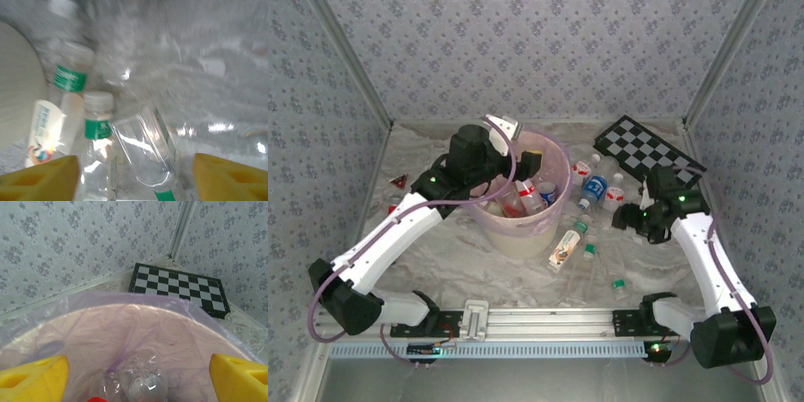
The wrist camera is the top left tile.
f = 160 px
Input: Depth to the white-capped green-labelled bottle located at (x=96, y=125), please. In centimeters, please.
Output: 21.2
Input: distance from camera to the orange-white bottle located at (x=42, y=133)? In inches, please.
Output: 8.7
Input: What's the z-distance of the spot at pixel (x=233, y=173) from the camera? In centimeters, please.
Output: 7.0
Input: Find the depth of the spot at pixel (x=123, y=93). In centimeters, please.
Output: 24.2
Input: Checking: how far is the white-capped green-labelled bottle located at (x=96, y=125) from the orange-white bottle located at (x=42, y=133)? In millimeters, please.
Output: 78
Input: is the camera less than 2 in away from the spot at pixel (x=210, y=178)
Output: No.
